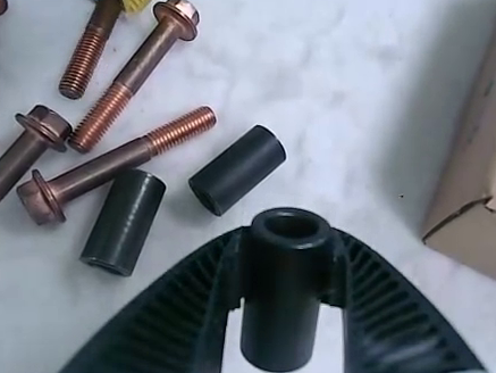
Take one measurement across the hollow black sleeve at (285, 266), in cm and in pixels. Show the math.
Physical size: about 4.2 cm
Opposite edges: (281, 372), (288, 209)
Size in pixels = sqrt((288 - 281)^2 + (372 - 209)^2) = 163 px
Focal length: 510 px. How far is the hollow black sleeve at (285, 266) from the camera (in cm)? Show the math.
Distance = focal length * physical size / size in pixels = 510 * 4.2 / 163 = 13.1 cm
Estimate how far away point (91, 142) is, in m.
0.191
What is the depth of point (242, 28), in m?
0.230
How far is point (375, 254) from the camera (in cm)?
12.0
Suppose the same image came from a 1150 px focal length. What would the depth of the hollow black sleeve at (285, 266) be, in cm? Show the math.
Distance = focal length * physical size / size in pixels = 1150 * 4.2 / 163 = 29.6 cm
